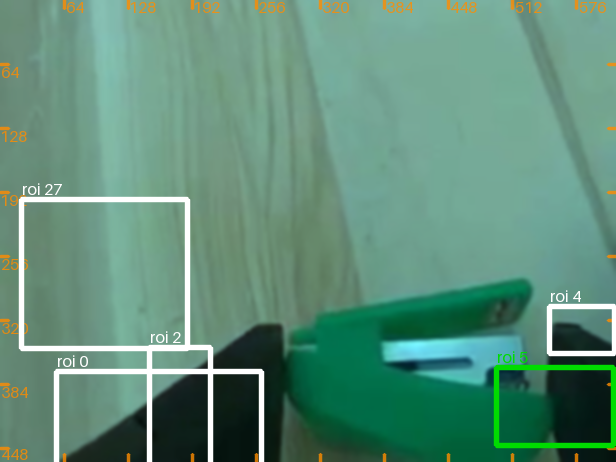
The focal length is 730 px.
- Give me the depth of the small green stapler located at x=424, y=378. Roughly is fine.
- Around 10 cm.
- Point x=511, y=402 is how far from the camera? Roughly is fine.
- Around 10 cm.
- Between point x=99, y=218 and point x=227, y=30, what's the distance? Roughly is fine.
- Around 5 cm.
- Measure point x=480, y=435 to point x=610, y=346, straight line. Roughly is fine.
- Around 2 cm.
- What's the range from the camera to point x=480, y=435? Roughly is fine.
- Around 10 cm.
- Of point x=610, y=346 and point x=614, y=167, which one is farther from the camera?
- Point x=614, y=167.
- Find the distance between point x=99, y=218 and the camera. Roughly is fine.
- Around 14 cm.
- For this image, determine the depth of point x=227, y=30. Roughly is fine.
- Around 15 cm.
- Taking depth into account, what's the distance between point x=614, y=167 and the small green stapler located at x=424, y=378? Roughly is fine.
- Around 6 cm.
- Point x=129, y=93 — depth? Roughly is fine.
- Around 15 cm.
